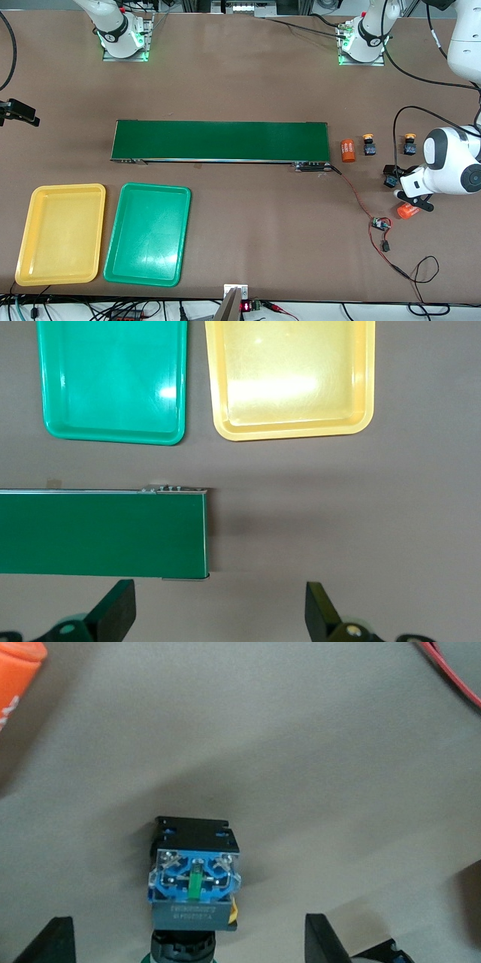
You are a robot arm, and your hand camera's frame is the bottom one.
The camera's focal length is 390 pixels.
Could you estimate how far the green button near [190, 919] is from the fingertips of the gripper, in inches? About 0.2 in
